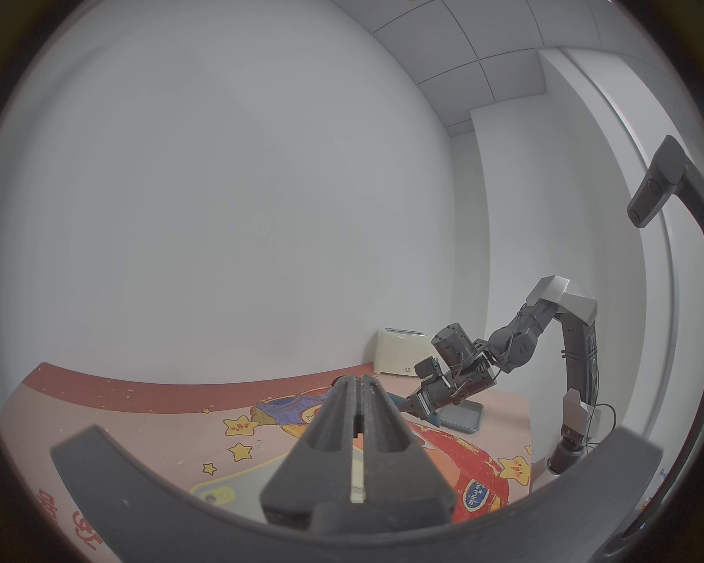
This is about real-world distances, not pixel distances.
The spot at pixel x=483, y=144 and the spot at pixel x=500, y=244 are 0.945 meters apart.
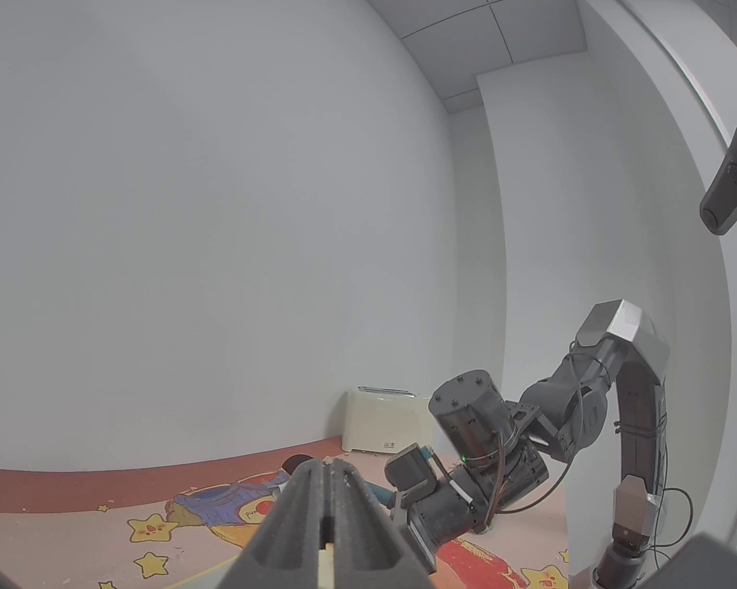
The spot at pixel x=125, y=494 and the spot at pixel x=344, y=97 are 1.200 meters apart.
